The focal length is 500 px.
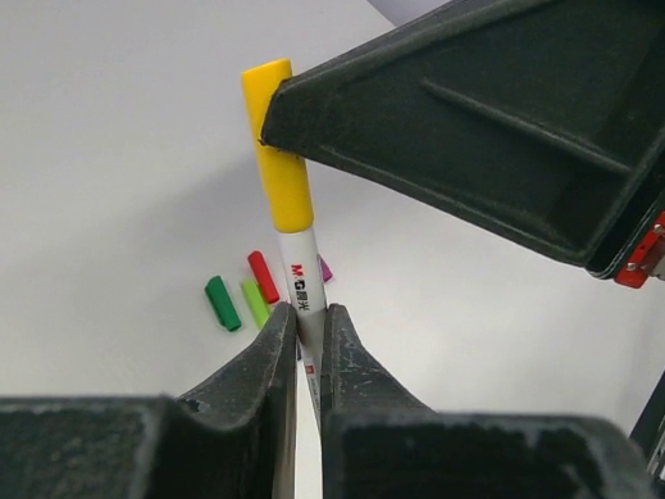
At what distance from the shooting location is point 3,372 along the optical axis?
29.9 centimetres

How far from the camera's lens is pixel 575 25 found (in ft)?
0.334

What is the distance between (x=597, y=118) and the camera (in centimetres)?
10.9

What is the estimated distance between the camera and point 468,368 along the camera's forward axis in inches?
15.90

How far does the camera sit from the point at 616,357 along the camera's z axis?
46.3cm

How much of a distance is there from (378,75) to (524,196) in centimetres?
4.5

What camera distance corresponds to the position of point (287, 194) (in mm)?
122

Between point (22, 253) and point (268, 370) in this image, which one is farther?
point (22, 253)

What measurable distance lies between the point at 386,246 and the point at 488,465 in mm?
418

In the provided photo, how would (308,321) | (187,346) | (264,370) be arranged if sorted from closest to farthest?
1. (264,370)
2. (308,321)
3. (187,346)

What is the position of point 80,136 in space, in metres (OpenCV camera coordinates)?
(-0.205, -0.092, 0.409)

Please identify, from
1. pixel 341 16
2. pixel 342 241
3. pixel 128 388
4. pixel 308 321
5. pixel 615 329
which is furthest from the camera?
pixel 341 16

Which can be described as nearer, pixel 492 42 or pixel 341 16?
pixel 492 42

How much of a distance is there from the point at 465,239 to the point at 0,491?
47.7 cm

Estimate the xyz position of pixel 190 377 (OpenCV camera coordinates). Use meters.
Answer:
(-0.094, 0.085, 0.332)

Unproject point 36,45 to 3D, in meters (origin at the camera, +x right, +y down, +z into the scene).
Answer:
(-0.264, -0.182, 0.448)

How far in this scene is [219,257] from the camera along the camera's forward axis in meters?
0.389

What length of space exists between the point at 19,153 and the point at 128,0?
23.0 centimetres

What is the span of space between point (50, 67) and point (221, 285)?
26.0 centimetres

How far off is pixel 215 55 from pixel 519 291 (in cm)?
38.1

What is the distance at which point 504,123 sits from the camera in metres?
0.108

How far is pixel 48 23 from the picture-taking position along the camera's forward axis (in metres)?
0.467

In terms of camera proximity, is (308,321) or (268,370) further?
(308,321)
